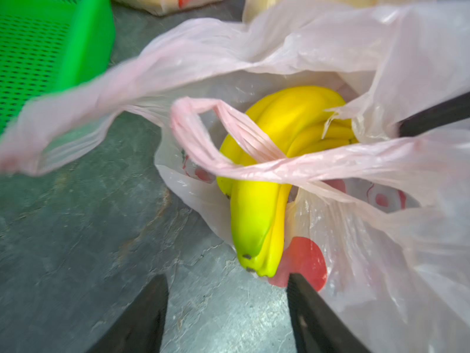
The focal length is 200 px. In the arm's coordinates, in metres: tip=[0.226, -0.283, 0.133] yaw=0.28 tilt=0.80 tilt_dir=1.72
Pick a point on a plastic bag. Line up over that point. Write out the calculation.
Plastic bag: pixel (378, 55)
Spot straight below the gripper: (209, 263)
Gap right in the picture ~ 0.085 m
Gap up in the picture ~ 0.112 m
Picture right, in the arm's axes = (cos(yaw), sin(yaw)) = (cos(0.28), sin(0.28)) = (0.961, 0.276)
Picture up, in the arm's axes = (-sin(yaw), cos(yaw)) = (-0.276, 0.961)
Move = gap right * picture right + gap up * picture up = 0.085 * (0.961, 0.276) + 0.112 * (-0.276, 0.961) = (0.051, 0.131) m
Target = tip + move = (0.226, -0.283) + (0.051, 0.131) = (0.277, -0.152) m
Distance to move = sqrt(0.051**2 + 0.131**2) = 0.141 m
Already lined up (within 0.02 m)? 0.141 >= 0.02, so no
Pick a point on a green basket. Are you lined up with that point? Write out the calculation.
Green basket: pixel (20, 49)
Spot straight below the gripper: (209, 263)
Gap right in the picture ~ -0.238 m
Gap up in the picture ~ 0.234 m
Picture right, in the arm's axes = (cos(yaw), sin(yaw)) = (cos(0.28), sin(0.28)) = (0.961, 0.276)
Picture up, in the arm's axes = (-sin(yaw), cos(yaw)) = (-0.276, 0.961)
Move = gap right * picture right + gap up * picture up = -0.238 * (0.961, 0.276) + 0.234 * (-0.276, 0.961) = (-0.293, 0.159) m
Target = tip + move = (0.226, -0.283) + (-0.293, 0.159) = (-0.067, -0.124) m
Distance to move = sqrt((-0.293)**2 + 0.159**2) = 0.333 m
Lined up (within 0.02 m)? 0.333 >= 0.02, so no
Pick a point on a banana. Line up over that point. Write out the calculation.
Banana: pixel (296, 109)
Spot straight below the gripper: (209, 263)
Gap right in the picture ~ 0.056 m
Gap up in the picture ~ 0.105 m
Picture right, in the arm's axes = (cos(yaw), sin(yaw)) = (cos(0.28), sin(0.28)) = (0.961, 0.276)
Picture up, in the arm's axes = (-sin(yaw), cos(yaw)) = (-0.276, 0.961)
Move = gap right * picture right + gap up * picture up = 0.056 * (0.961, 0.276) + 0.105 * (-0.276, 0.961) = (0.025, 0.116) m
Target = tip + move = (0.226, -0.283) + (0.025, 0.116) = (0.251, -0.167) m
Distance to move = sqrt(0.025**2 + 0.116**2) = 0.119 m
Already lined up (within 0.02 m)? 0.119 >= 0.02, so no
